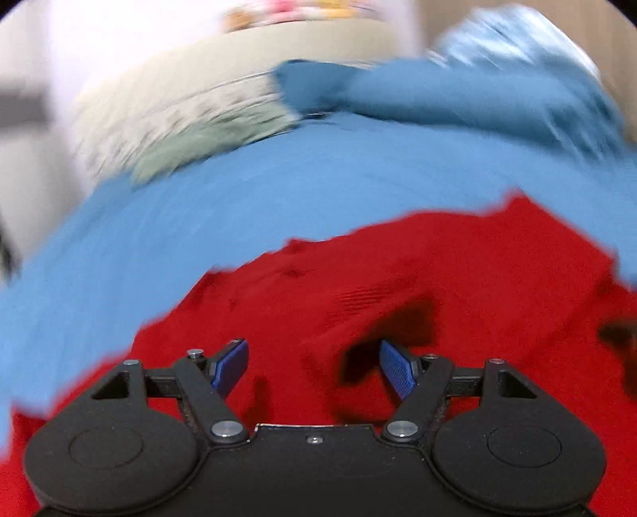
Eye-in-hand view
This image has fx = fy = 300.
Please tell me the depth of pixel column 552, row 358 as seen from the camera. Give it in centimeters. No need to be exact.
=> 13
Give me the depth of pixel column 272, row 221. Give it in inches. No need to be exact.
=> 14
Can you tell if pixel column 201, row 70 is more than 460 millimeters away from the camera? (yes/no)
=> yes
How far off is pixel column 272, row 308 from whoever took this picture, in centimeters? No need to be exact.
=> 21
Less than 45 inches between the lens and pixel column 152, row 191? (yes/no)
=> yes
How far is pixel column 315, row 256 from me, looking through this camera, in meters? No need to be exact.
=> 0.26
